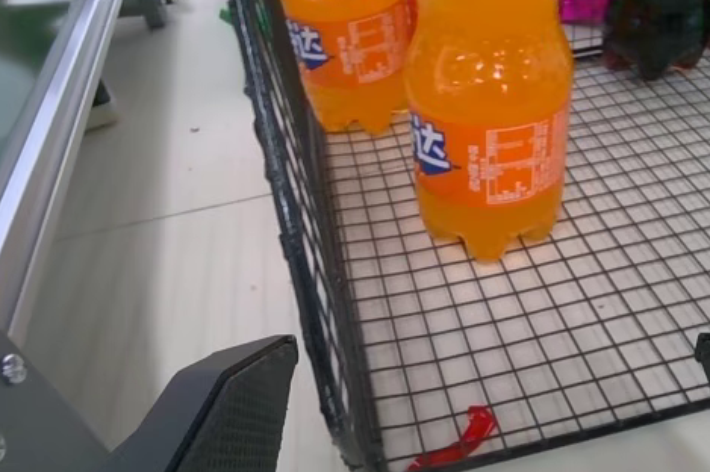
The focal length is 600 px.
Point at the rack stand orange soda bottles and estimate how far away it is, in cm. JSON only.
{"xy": [488, 94], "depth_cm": 19.8}
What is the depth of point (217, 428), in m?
0.072
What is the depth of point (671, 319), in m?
0.223
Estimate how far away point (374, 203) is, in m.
0.288
